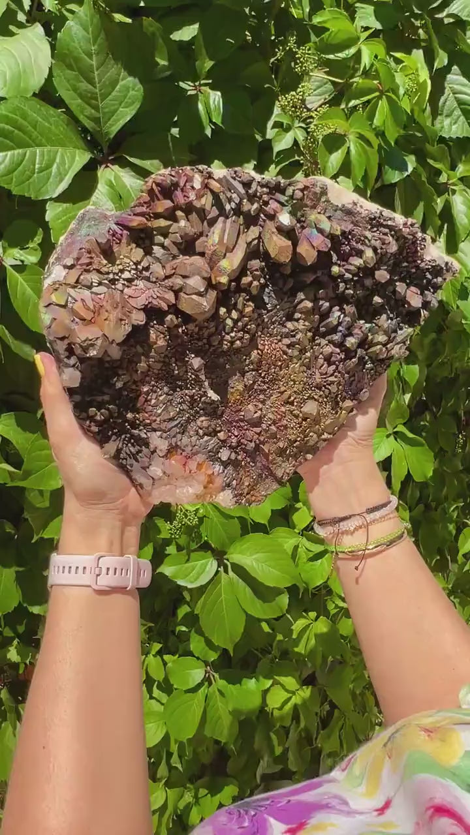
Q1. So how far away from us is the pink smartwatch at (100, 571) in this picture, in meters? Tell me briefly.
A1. Looking through the camera, the pink smartwatch at (100, 571) is about 0.456 meters away.

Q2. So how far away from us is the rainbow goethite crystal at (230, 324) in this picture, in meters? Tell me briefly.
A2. Looking through the camera, the rainbow goethite crystal at (230, 324) is about 0.480 meters away.

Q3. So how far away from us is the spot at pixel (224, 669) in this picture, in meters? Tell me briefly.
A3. Looking through the camera, the spot at pixel (224, 669) is about 0.753 meters away.

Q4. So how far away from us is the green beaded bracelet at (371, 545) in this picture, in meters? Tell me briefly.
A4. Looking through the camera, the green beaded bracelet at (371, 545) is about 0.553 meters away.

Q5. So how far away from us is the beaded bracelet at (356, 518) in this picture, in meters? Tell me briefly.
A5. Looking through the camera, the beaded bracelet at (356, 518) is about 0.561 meters away.

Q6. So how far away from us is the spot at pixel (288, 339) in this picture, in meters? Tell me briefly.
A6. Looking through the camera, the spot at pixel (288, 339) is about 0.502 meters away.

